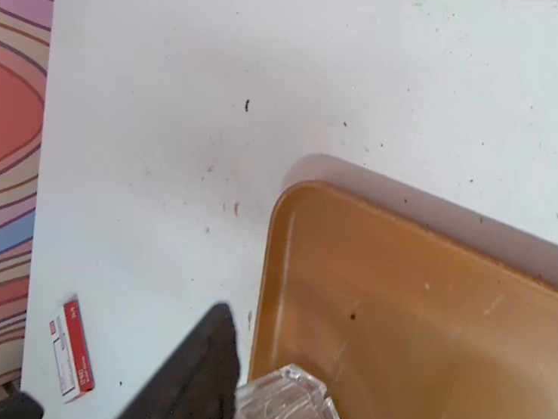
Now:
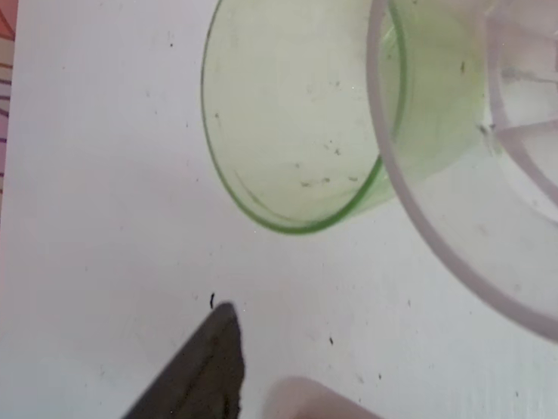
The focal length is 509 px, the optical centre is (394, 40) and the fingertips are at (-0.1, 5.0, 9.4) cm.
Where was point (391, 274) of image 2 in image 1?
[395, 70]
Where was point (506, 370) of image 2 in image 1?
[476, 129]
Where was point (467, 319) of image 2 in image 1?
[451, 95]
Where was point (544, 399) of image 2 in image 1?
[502, 144]
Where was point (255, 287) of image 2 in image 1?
[286, 92]
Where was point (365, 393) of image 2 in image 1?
[369, 158]
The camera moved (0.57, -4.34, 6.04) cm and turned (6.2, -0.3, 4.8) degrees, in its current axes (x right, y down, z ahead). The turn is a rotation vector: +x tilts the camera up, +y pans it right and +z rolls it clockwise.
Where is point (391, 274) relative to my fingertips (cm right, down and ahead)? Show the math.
In image 1: (395, 70)
Lens distortion: small, but non-square pixels can throw off triangulation
Estimated depth ≈ 20.1 cm
Right of the camera ≈ -0.1 cm
Down from the camera ≈ 8.7 cm
From the fingertips = (right, down, depth) − fingertips = (-0.1, 8.7, 20.1) − (-0.1, 5.0, 9.4) = (0.0, 3.7, 10.7) cm
Is that point where the fingertips would close? no
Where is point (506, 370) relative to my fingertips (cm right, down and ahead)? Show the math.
In image 1: (476, 129)
Lens distortion: small
With the camera's turn undone = (476, 129) rotated by (-6.2, 0.3, -4.8) degrees = (490, 180)
Shift in y = 180 − 370 = -190 px
Pixels from centre = 180 − 40 = 140 px
Depth = (focal length × move down − pixels from centre × move ahead) / shift = (509 × (-4.34) − 140 × 6.04) / (-190) = (-2209.06 − 845.6) / (-190) = -3054.66 / (-190) = 16.1 cm
Right of the camera ≈ 3.6 cm
Down from the camera ≈ 9.8 cm
From the fingertips = (right, down, depth) − fingertips = (3.6, 9.8, 16.1) − (-0.1, 5.0, 9.4) = (3.7, 4.8, 6.7) cm
Is that point where the fingertips would close? no
